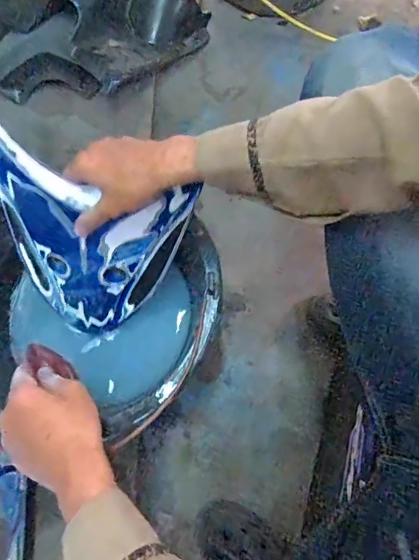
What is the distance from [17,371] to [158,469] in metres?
0.37

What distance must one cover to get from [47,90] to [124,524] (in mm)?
818

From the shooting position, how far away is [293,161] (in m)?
0.38

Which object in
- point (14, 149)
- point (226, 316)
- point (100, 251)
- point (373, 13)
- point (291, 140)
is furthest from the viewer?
point (373, 13)

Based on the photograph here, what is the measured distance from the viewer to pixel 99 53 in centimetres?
84.8

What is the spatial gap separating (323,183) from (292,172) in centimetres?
2.9

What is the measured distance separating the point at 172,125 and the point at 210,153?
1.944 feet

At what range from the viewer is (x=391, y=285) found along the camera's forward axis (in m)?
0.45

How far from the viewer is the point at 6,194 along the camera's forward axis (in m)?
0.53

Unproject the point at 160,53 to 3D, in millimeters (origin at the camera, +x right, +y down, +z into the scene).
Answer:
(-102, -474, 903)

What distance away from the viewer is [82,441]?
0.42 metres

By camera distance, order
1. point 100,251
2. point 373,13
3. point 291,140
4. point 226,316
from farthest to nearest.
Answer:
point 373,13 → point 226,316 → point 100,251 → point 291,140

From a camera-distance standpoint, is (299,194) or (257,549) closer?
(299,194)

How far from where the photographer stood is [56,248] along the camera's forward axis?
1.788 ft

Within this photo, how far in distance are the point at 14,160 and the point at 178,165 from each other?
203 millimetres

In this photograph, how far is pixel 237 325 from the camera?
82.0 cm

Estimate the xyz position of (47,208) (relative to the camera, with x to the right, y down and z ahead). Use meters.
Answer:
(-0.187, -0.083, 0.512)

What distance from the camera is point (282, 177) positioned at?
0.40 metres

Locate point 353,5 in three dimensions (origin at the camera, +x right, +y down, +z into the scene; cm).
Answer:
(33.1, -63.1, 99.5)

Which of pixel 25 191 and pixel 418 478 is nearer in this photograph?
pixel 418 478

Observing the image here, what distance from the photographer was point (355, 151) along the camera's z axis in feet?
1.20

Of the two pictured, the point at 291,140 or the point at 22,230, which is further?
the point at 22,230

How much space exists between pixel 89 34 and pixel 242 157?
2.088 ft
